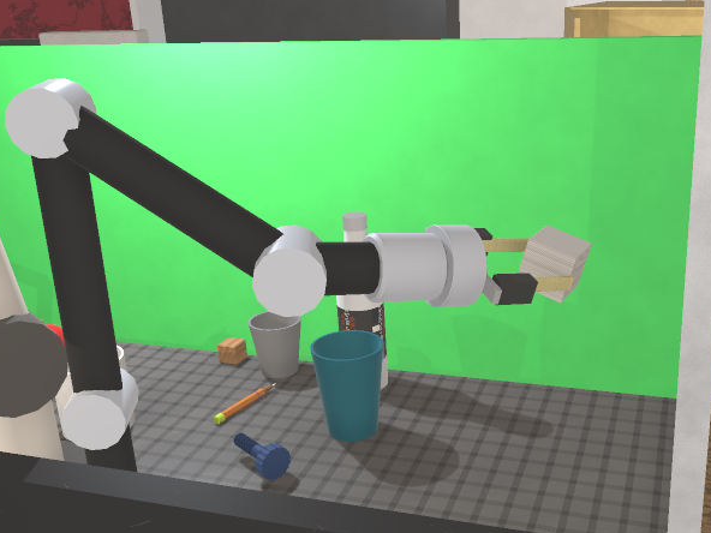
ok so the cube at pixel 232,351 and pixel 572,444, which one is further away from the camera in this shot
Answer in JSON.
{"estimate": "cube at pixel 232,351"}
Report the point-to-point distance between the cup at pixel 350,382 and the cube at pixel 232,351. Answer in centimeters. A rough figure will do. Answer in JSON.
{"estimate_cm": 30}
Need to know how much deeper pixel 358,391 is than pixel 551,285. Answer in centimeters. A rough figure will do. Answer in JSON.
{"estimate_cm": 22}
